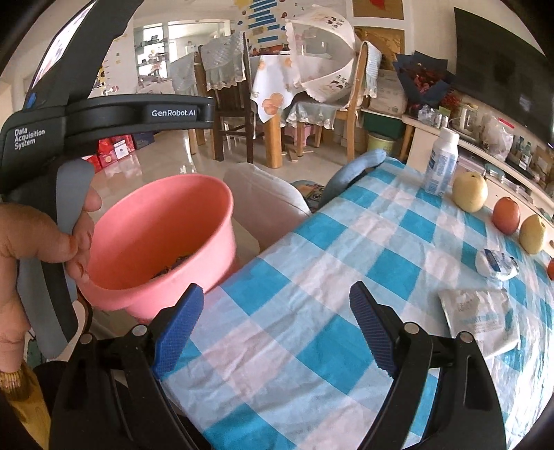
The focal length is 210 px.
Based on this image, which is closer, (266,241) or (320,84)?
(266,241)

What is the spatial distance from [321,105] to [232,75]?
23.40 inches

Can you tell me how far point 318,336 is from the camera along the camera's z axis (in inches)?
6.55

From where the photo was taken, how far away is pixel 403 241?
0.250 meters

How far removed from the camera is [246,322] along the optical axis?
0.588ft

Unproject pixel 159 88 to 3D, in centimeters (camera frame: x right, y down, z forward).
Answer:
(-169.9, -200.5, 220.2)

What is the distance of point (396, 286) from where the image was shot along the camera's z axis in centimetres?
19.9

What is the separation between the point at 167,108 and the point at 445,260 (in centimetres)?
32.7

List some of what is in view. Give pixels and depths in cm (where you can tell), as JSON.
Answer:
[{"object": "white wrapper", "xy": [480, 317]}, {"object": "white bottle", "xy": [443, 162], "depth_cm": 29.2}, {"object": "blue-and-white checked tablecloth", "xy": [346, 263], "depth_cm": 22.8}, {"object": "crumpled white packet", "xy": [497, 265]}, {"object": "orange", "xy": [506, 215]}]

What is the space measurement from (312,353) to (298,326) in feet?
0.093

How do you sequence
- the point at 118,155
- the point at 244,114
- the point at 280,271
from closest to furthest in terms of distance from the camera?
the point at 280,271 → the point at 244,114 → the point at 118,155

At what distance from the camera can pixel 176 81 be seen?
123.2cm

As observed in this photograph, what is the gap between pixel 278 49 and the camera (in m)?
1.203

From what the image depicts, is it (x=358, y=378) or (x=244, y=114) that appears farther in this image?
(x=244, y=114)

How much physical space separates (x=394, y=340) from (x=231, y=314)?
154 millimetres

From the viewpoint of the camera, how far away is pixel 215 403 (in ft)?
0.395

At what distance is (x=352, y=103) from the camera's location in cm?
110.3

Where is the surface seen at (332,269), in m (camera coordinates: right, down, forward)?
(0.059, 0.044, 0.222)
